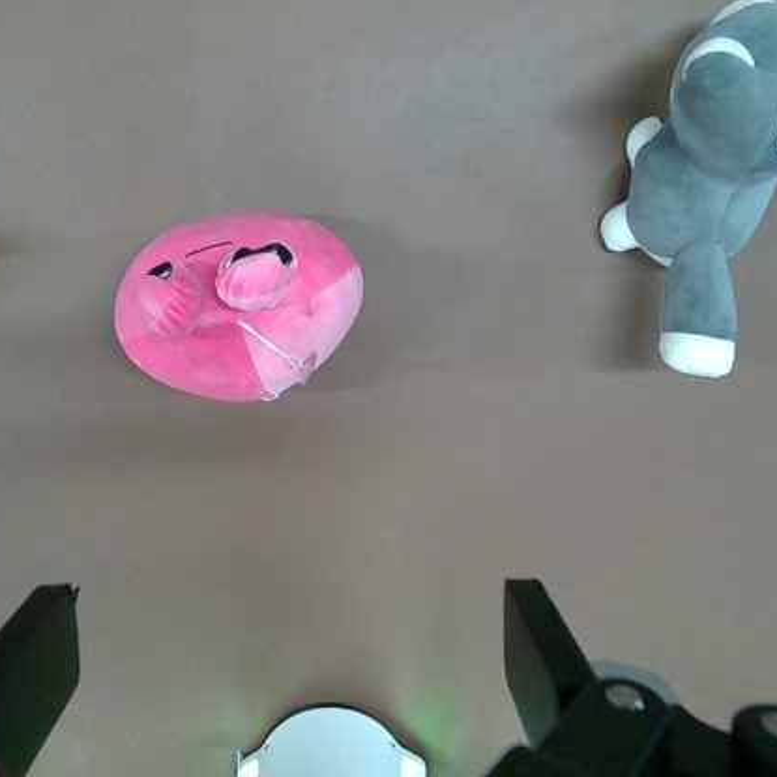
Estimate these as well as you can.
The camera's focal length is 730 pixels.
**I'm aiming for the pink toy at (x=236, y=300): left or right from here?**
Left.

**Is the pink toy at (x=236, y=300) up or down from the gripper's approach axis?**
Up.

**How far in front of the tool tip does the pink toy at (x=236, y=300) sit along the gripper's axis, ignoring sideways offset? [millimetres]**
About 294 millimetres.

